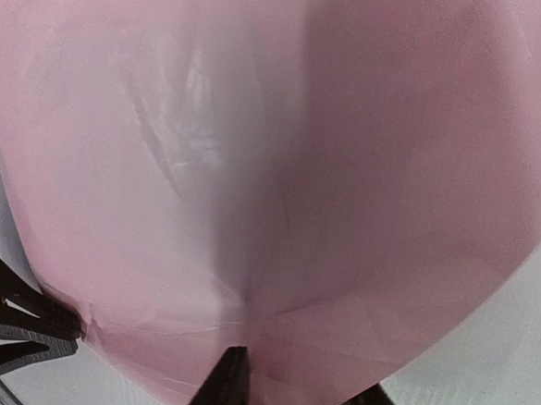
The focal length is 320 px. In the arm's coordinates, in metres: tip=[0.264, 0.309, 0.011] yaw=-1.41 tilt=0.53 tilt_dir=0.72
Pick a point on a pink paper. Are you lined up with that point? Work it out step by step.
Pink paper: pixel (300, 169)
Going straight down, the gripper lands at: (303, 345)
Error right in the picture ≈ 0.000 m
Error up in the picture ≈ 0.061 m
Picture right, in the arm's axes = (cos(yaw), sin(yaw)) = (cos(-1.41), sin(-1.41)) = (0.160, -0.987)
Picture up, in the arm's axes = (-sin(yaw), cos(yaw)) = (0.987, 0.160)
Move = error right * picture right + error up * picture up = 0.000 * (0.160, -0.987) + 0.061 * (0.987, 0.160) = (0.060, 0.010) m
Target = tip + move = (0.264, 0.309) + (0.060, 0.010) = (0.324, 0.319) m
Distance to move = sqrt(0.060^2 + 0.010^2) = 0.061 m
Lined up (within 0.02 m)? 0.061 >= 0.02, so no
